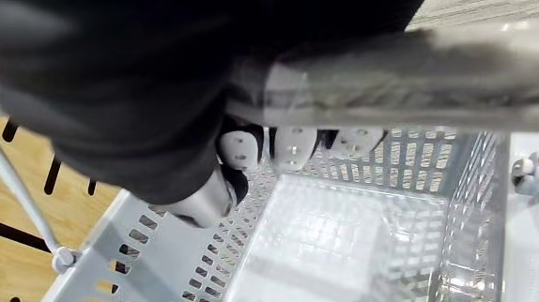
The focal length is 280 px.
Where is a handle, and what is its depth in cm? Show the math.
Pixel: (395, 82)
Edge pixels: (385, 36), (385, 127)
Size in the image = 127 − 36 = 91 px
Actual size ≈ 1.7 cm
Depth = focal length × actual size / size in the image = 280 × 1.7 / 91 = 5.2 cm
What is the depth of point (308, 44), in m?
0.060
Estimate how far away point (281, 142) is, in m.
0.094
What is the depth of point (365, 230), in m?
0.328
